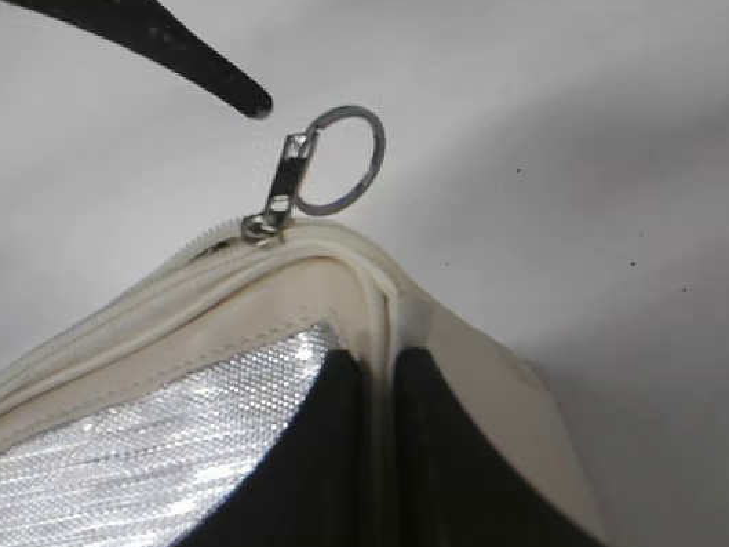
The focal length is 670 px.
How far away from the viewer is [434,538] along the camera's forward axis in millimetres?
68

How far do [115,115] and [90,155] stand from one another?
25mm

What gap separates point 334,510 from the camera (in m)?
0.074

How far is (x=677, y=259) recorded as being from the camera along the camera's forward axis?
0.201 metres

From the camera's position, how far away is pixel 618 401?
19.7 cm

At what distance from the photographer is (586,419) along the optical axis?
0.200 meters

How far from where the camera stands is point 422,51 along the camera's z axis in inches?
10.98

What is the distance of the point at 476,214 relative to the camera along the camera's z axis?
242mm

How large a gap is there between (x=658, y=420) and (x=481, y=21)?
166mm

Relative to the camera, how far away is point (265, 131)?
31.1cm

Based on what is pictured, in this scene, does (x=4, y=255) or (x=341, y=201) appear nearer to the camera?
(x=341, y=201)

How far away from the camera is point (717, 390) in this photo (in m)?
0.185

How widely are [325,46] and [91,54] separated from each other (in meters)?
0.175

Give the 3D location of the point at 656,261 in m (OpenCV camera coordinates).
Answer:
(0.089, -0.004, 0.203)

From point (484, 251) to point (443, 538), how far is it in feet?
0.573

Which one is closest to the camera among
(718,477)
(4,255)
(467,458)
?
(467,458)

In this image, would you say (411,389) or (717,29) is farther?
(717,29)

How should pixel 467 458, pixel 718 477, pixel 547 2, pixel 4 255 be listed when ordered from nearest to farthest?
pixel 467 458, pixel 718 477, pixel 547 2, pixel 4 255

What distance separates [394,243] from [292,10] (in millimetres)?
143

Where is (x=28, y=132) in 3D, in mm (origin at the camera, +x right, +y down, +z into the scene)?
(-199, -83, 410)

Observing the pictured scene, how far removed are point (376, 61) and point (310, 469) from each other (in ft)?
0.779

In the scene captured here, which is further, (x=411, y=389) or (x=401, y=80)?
(x=401, y=80)

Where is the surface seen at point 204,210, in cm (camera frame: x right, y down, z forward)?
(-7.4, -2.9, 31.4)
